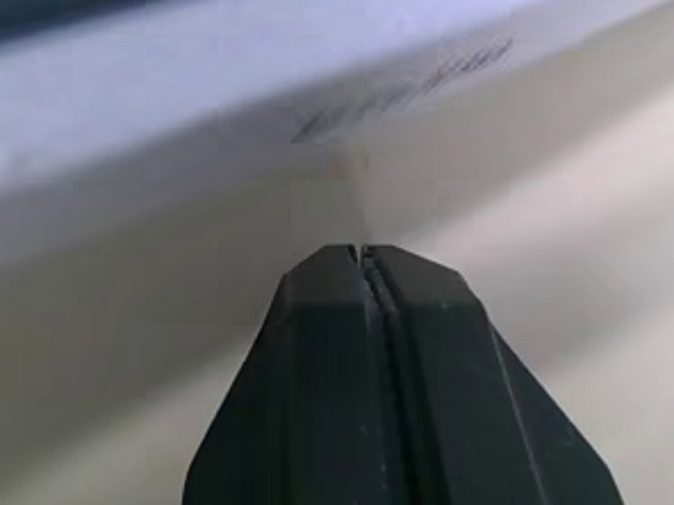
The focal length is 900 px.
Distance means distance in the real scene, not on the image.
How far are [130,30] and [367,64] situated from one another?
2.1 cm

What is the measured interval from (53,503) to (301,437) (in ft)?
0.147

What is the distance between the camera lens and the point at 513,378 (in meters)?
0.073

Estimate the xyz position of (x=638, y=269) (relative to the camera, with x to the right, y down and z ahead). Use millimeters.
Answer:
(46, 2, 140)

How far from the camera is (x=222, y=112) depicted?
0.235ft

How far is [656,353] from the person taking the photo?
0.137 m

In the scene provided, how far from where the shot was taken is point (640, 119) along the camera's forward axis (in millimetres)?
147

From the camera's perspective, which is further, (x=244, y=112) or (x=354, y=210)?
(x=354, y=210)

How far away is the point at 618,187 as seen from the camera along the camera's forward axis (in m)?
0.142

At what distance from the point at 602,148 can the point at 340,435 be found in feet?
0.298

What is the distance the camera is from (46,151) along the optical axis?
0.216 ft

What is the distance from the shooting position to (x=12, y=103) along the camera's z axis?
65 millimetres

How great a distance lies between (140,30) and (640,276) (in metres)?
0.096

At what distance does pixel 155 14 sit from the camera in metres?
0.070

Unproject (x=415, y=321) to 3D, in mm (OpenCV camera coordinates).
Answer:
(6, 6, 75)

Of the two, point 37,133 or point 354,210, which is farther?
point 354,210

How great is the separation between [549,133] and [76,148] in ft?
0.292

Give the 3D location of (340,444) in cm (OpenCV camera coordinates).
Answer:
(0.0, 1.4, 6.6)

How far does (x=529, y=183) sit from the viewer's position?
0.135 meters
